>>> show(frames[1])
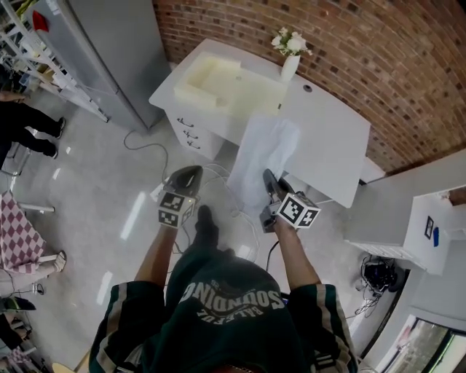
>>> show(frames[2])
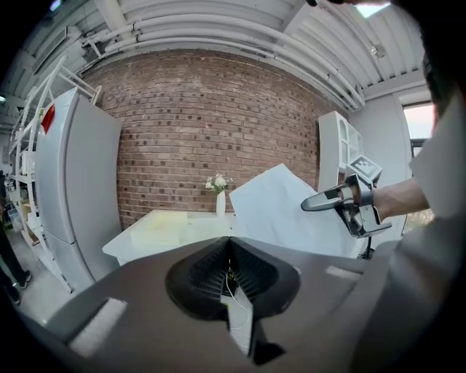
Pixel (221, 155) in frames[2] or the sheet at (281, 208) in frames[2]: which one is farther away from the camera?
pixel (221, 155) in frames[2]

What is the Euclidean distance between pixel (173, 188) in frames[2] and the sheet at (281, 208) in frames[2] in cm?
roughly 88 cm

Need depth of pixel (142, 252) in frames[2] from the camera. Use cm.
roughly 37 cm

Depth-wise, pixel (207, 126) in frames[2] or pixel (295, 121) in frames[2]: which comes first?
pixel (207, 126) in frames[2]

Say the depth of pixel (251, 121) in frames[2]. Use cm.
roughly 96 cm

